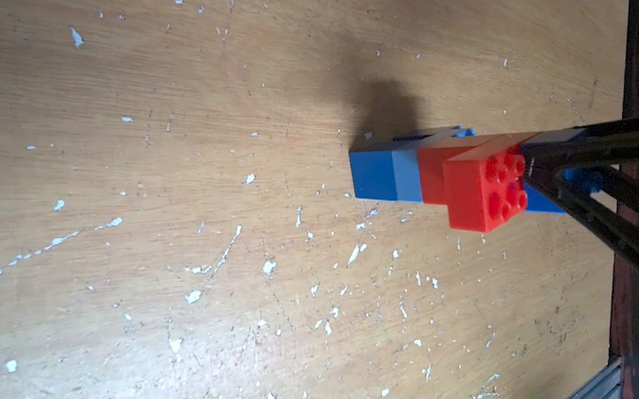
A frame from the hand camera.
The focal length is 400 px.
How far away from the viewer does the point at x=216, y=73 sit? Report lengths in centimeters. Roughly 22.2cm
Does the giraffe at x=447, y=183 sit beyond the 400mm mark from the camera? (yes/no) No
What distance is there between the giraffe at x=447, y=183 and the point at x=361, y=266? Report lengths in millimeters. Roughly 118mm
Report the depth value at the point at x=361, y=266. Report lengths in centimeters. Roughly 31.0cm
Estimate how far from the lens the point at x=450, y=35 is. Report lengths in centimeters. Roughly 36.6cm
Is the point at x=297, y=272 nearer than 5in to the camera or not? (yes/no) No
